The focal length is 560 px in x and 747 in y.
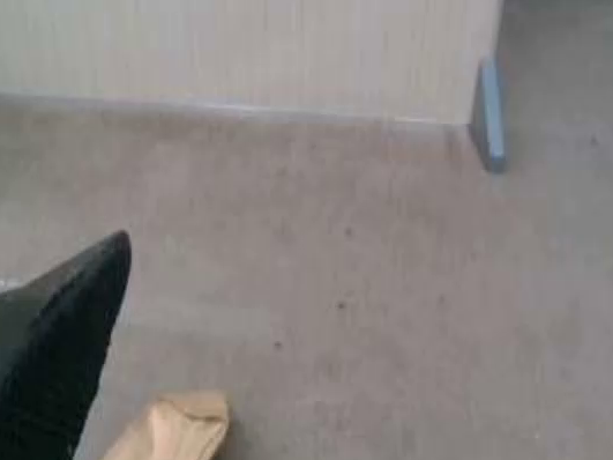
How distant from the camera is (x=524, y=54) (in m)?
1.383

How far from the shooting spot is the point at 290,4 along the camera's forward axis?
1.028 metres

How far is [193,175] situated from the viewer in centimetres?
94.7

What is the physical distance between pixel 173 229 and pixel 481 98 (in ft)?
1.920

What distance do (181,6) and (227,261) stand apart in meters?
0.444

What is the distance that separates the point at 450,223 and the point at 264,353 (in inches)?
14.04

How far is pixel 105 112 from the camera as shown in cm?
110.0

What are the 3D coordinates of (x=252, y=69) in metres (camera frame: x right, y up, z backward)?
(-0.104, 0.230, -1.092)

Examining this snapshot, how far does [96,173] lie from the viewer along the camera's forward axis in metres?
0.943

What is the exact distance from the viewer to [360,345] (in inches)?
26.71

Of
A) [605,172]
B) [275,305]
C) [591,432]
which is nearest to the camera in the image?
[591,432]

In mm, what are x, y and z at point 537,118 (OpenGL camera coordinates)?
(474, 172, -1139)

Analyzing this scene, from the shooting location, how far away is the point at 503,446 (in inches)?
22.71

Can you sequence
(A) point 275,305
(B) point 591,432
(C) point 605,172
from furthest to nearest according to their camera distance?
(C) point 605,172 > (A) point 275,305 > (B) point 591,432

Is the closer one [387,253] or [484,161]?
[387,253]

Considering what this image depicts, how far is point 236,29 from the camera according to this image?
1.057 meters

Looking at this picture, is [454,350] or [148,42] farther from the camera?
[148,42]

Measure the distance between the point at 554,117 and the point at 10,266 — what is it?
1.008 metres

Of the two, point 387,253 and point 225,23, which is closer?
point 387,253

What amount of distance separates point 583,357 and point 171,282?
527 mm

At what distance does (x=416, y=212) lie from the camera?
2.916ft

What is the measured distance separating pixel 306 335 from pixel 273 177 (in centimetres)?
31.0

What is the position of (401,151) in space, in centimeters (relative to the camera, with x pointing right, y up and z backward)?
(17.2, 10.6, -102.3)
